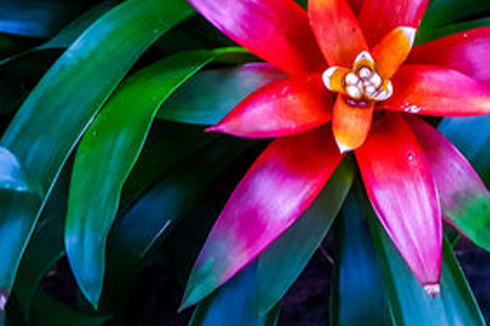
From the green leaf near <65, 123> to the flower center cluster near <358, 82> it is 133 millimeters.
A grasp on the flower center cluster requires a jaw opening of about 30 millimeters.
